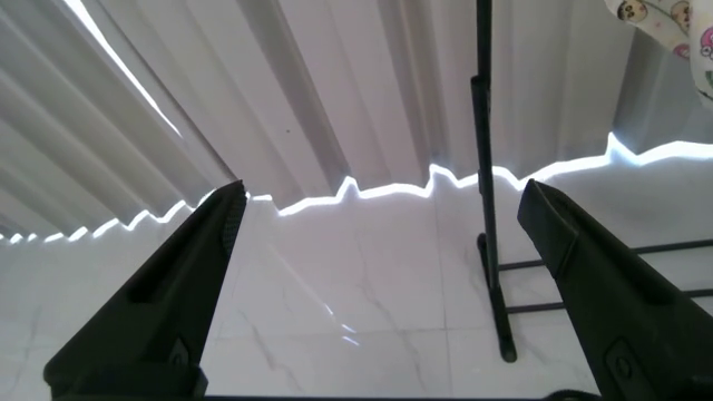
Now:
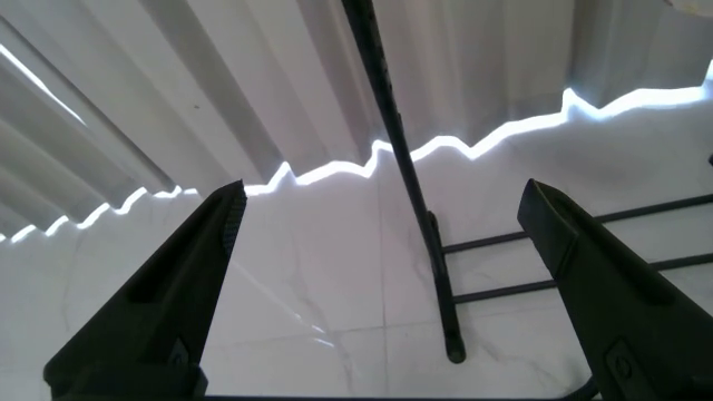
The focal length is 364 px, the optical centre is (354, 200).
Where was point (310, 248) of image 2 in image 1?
[376, 257]
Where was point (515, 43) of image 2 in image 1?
[570, 96]
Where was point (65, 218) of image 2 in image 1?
[146, 213]
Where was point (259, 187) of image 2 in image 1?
[327, 199]
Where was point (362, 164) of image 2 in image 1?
[422, 185]
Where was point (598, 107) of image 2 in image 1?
[637, 153]
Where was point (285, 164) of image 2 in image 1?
[350, 179]
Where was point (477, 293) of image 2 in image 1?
[526, 306]
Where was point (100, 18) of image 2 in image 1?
[226, 57]
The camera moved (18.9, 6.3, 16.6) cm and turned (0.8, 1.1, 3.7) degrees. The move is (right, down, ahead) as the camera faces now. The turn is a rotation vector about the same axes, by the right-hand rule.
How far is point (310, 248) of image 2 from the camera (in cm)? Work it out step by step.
Same point in image 1: (376, 257)
Lens distortion: small
Corrected for the turn = (376, 257) rotated by (-0.8, -1.1, -3.7) degrees = (373, 261)
Disparity in x = 373 - 310 = 63 px
Pixels from centre = 373 - 354 = 19 px
Depth = (focal length * move right - pixels from centre * move ahead) / disparity = (364 * 18.9 - 19 * 16.6) / 63 = (6879.6 - 315.4) / 63 = 6564.2 / 63 = 104.2 cm
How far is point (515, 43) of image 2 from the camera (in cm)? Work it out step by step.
Same point in image 1: (570, 96)
Lens distortion: small
Corrected for the turn = (570, 96) rotated by (-0.8, -1.1, -3.7) degrees = (553, 89)
Disparity in y = 89 - 43 = 46 px
Pixels from centre = 89 - 200 = -111 px
Depth = (focal length * move down - pixels from centre * move ahead) / disparity = (364 * 6.3 - (-111) * 16.6) / 46 = (2293.2 - (-1842.6)) / 46 = 4135.8 / 46 = 89.9 cm
